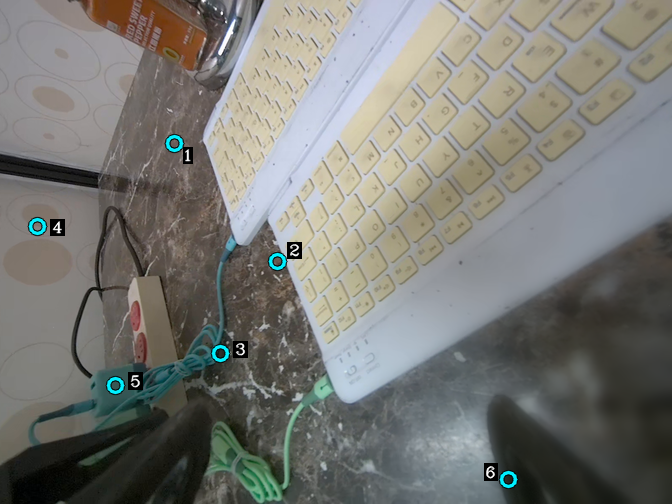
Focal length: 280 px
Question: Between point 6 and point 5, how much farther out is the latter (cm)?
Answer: The range offset of point 5 beyond point 6 is 22.7 cm.

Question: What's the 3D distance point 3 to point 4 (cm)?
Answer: Between point 3 and point 4, the distance is 72.6 cm.

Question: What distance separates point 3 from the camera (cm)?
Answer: As far as I can tell, point 3 is 29.1 cm from the camera.

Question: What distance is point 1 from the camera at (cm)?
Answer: Point 1 has a depth from the camera of 39.8 cm.

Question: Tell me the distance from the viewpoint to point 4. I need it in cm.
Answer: In camera coordinates, point 4 has a depth of 69.4 cm.

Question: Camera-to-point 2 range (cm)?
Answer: Point 2 sits 23.3 cm from the camera.

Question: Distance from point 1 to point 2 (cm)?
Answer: The actual distance between point 2 and point 1 is close to 28.1 cm.

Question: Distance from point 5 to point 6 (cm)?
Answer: distance from point 6 to point 5 is roughly 37.0 cm

